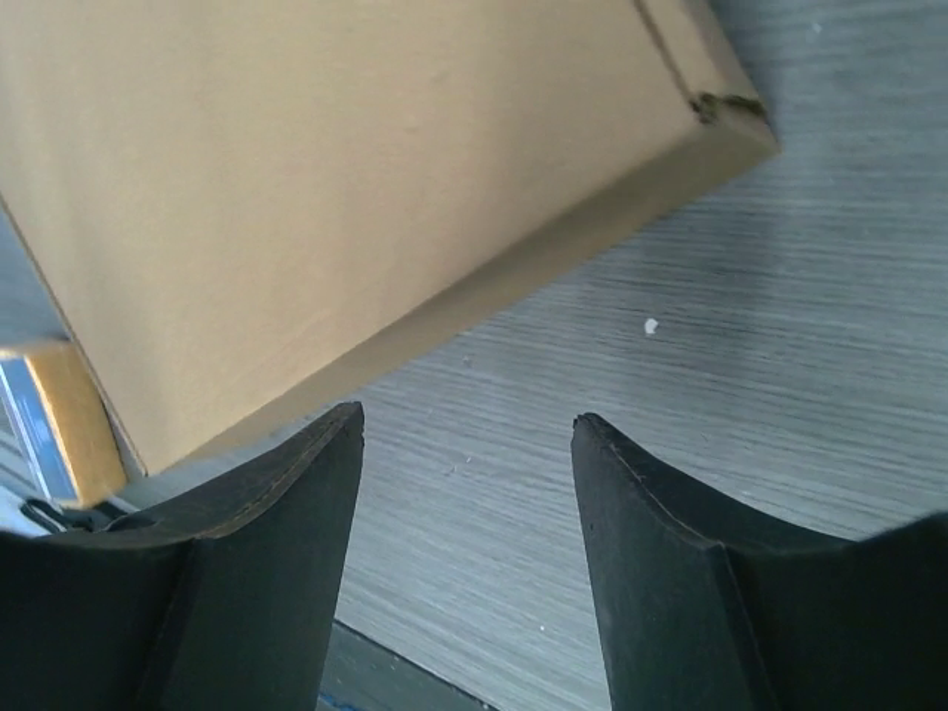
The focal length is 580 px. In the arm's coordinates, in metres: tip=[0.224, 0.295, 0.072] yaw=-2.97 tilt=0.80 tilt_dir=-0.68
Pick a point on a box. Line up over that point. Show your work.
Box: at (268, 199)
Going straight down, the gripper lands at: (564, 367)
Offset right in the picture ≈ -0.060 m
Offset up in the picture ≈ 0.055 m
Picture right, in the arm's axes = (cos(yaw), sin(yaw)) = (cos(-2.97), sin(-2.97)) = (-0.985, -0.171)
Picture up, in the arm's axes = (-sin(yaw), cos(yaw)) = (0.171, -0.985)
Move = offset right * picture right + offset up * picture up = -0.060 * (-0.985, -0.171) + 0.055 * (0.171, -0.985) = (0.069, -0.044) m
New position = tip + move = (0.224, 0.295) + (0.069, -0.044) = (0.293, 0.251) m
Length of the move = sqrt(0.069^2 + (-0.044)^2) = 0.082 m
Lined up already (within 0.02 m)? 0.082 >= 0.02, so no
